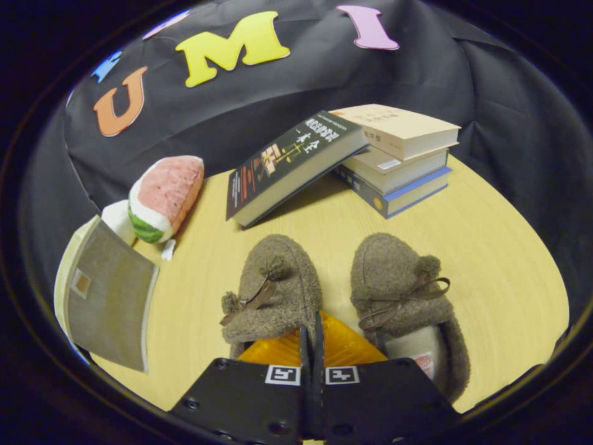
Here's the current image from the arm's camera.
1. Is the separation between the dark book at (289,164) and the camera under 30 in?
yes
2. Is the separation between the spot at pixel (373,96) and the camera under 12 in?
no
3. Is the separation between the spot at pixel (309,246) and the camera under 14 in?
yes
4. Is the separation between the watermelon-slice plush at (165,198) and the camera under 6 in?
no
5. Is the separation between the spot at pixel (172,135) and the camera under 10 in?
no
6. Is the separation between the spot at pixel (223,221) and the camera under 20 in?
yes
